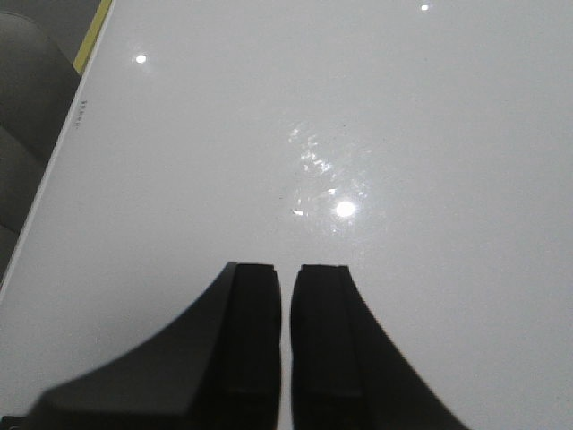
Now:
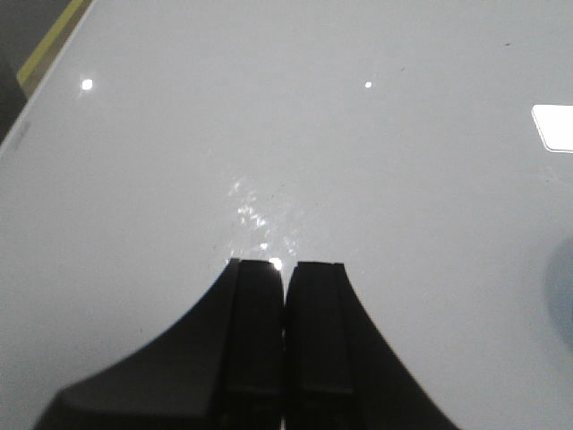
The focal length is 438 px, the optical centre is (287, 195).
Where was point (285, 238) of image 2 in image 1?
[353, 181]
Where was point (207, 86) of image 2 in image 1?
[251, 33]
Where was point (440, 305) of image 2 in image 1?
[539, 233]
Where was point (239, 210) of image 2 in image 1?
[302, 157]
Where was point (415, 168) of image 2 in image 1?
[494, 84]
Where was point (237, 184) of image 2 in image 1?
[296, 130]
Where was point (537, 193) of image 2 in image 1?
out of view
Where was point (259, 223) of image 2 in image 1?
[323, 168]
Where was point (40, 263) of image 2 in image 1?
[117, 233]
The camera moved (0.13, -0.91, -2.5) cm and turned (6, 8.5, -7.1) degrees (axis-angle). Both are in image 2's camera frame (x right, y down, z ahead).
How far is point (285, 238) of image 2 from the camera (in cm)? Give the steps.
In image 1: (353, 181)
Lens distortion: small
Without the rotation = (353, 181) rotated by (-6, -8.5, 7.1) degrees = (286, 231)
Parallax in y = 231 - 238 = -7 px, too small to triangulate
Estimated depth ≈ 42.4 cm
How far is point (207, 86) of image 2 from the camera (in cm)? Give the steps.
In image 1: (251, 33)
Lens distortion: small
Without the rotation = (251, 33) rotated by (-6, -8.5, 7.1) degrees = (204, 74)
Parallax in y = 74 - 86 = -12 px
Pixels from centre = 74 - 195 = -121 px
Depth = (focal length × move down - pixels from centre × move ahead) / parallax = (438 × (-0.91) - (-121) × (-2.5)) / (-12) = (-398.58 - 302.5) / (-12) = -701.08 / (-12) = 58.4 cm
